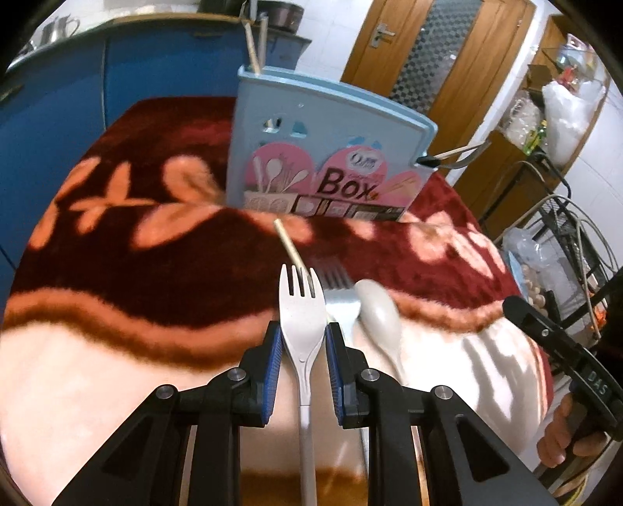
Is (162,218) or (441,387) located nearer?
(441,387)

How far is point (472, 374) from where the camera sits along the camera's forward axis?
0.147 m

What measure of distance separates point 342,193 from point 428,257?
10.6 centimetres

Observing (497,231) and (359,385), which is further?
(497,231)

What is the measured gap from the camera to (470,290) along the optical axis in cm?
20.6

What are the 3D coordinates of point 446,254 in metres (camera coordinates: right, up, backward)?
(0.152, 0.013, -0.230)

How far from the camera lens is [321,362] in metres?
0.129

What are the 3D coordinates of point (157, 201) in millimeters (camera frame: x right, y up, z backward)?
(-137, 60, -186)

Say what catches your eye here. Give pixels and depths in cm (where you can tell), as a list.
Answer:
- metal fork [339,296]: 15.0 cm
- light blue utensil box [331,155]: 16.1 cm
- wire rack [565,249]
- single wooden chopstick [290,249]: 16.3 cm
- white plastic fork [300,304]: 13.0 cm
- white spoon [380,315]: 14.9 cm

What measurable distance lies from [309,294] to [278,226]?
0.062 metres

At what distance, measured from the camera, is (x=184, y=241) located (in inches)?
5.85

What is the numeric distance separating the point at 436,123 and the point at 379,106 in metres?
1.442

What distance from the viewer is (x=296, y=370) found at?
0.357 ft

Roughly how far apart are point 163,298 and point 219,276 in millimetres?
38

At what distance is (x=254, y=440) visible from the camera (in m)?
0.094

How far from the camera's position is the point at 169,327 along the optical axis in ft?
0.375

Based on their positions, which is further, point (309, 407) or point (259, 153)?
point (259, 153)

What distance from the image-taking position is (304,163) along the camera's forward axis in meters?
0.163
